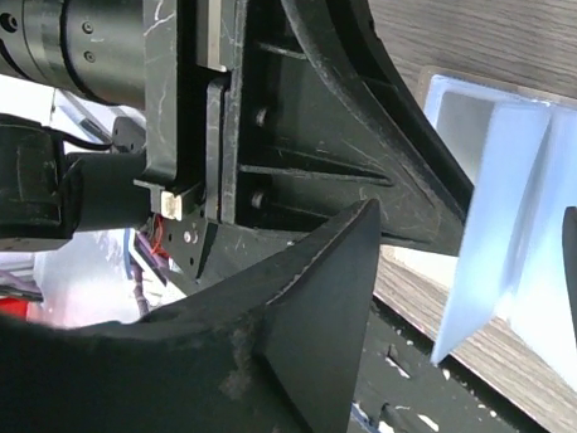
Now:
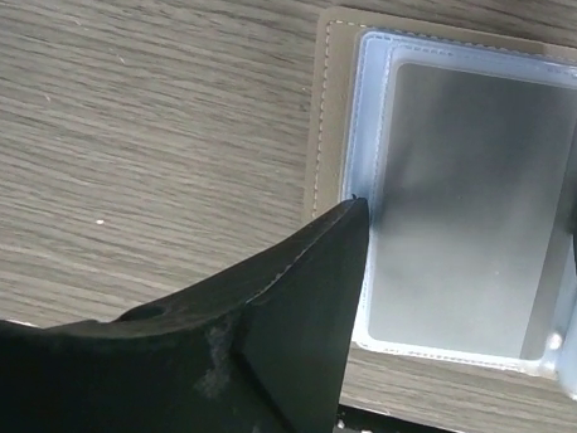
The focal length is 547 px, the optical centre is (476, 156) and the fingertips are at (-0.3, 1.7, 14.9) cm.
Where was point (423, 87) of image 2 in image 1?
[452, 104]
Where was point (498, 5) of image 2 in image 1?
[503, 66]
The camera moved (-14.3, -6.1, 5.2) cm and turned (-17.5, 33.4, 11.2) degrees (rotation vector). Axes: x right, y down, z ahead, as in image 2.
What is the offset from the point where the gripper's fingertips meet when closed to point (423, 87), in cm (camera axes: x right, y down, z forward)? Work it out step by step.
Match in image 1: (452, 104)
Lens distortion: small
Without the rotation = (452, 104) rotated by (17.5, -33.4, -11.2) degrees = (22, -70)
Parallax in x = 22 - 423 = -401 px
Pixels from centre = 22 - 476 = -454 px
Depth = (focal length · move right - pixels from centre · move ahead) / parallax = (547 · (-14.3) - (-454) · 5.2) / (-401) = (-7822.1 - (-2360.8)) / (-401) = -5461.3 / (-401) = 13.6 cm
Right of the camera = (x - centre x) · depth / focal length = (423 - 476) · 13.6 / 547 = -1.3 cm
Down from the camera = (y - centre y) · depth / focal length = (87 - 156) · 13.6 / 547 = -1.7 cm
From the fingertips = (right, down, depth) - fingertips = (-1.3, -1.7, 13.6) - (-0.3, 1.7, 14.9) = (-1.0, -3.4, -1.3) cm
Between the fingers? no
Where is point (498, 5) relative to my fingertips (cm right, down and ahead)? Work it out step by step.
Match in image 1: (503, 66)
Lens distortion: small
Without the rotation = (503, 66) rotated by (17.5, -33.4, -11.2) degrees = (87, -127)
Parallax in x = 87 - 498 = -411 px
Pixels from centre = 87 - 476 = -389 px
Depth = (focal length · move right - pixels from centre · move ahead) / parallax = (547 · (-14.3) - (-389) · 5.2) / (-411) = (-7822.1 - (-2022.8)) / (-411) = -5799.3 / (-411) = 14.1 cm
Right of the camera = (x - centre x) · depth / focal length = (498 - 476) · 14.1 / 547 = 0.6 cm
Down from the camera = (y - centre y) · depth / focal length = (5 - 156) · 14.1 / 547 = -3.9 cm
From the fingertips = (right, down, depth) - fingertips = (0.6, -3.9, 14.1) - (-0.3, 1.7, 14.9) = (0.9, -5.6, -0.8) cm
Between the fingers? no
